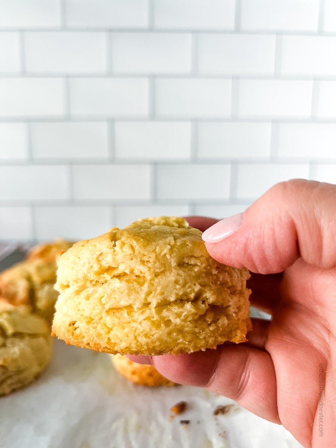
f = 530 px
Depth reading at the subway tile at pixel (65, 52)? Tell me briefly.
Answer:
Maybe 986 millimeters.
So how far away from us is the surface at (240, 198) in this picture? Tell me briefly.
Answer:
Somewhere near 1085 millimeters.
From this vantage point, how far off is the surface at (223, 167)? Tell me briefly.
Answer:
It's about 1062 millimeters away.
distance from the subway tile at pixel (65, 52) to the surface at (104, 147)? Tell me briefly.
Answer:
The distance is about 189 millimeters.
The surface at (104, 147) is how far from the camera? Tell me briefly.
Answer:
1035 millimeters, roughly.
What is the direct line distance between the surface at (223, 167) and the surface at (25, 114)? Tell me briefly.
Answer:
That's roughly 400 millimeters.
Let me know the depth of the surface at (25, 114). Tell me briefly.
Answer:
Around 1020 millimeters.
